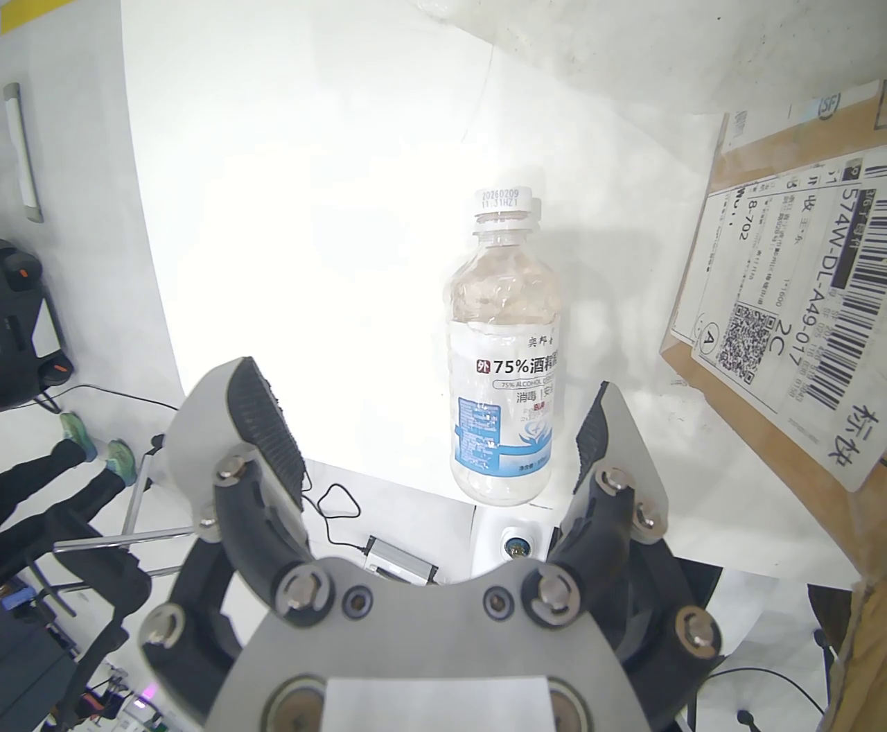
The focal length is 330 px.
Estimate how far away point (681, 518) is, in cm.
24.5
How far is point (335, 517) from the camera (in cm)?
122.2
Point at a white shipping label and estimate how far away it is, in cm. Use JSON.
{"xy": [790, 326], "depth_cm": 10.0}
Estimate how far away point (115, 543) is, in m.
0.979
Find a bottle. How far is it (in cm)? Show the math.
Location: (503, 339)
Edges: (504, 188), (504, 505)
Size in the image = 505 - 188 = 317 px
Real size ≈ 17.2 cm
Depth = focal length × real size / size in the image = 330 × 17.2 / 317 = 17.9 cm
